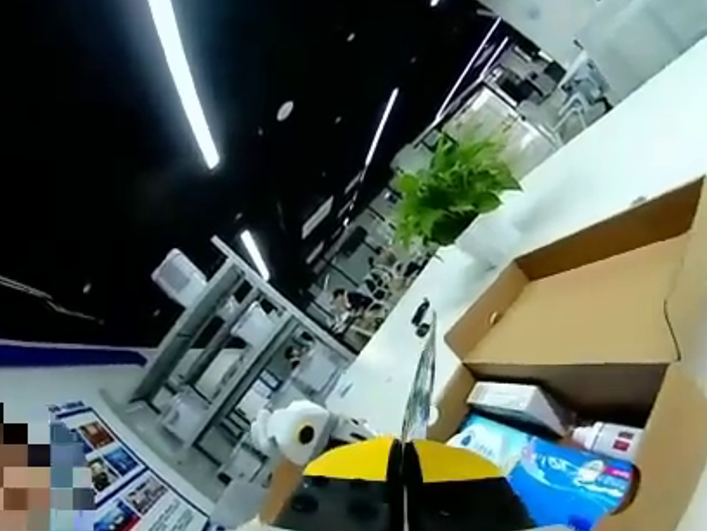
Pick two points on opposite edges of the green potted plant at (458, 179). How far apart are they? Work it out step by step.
Physical size ≈ 35.0 cm
Edges: (396, 234), (500, 144)
Size in pixels = √((500 − 396)² + (234 − 144)²) = 138 px
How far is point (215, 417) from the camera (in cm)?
227.8
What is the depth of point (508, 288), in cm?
46.2
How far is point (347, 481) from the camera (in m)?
0.077
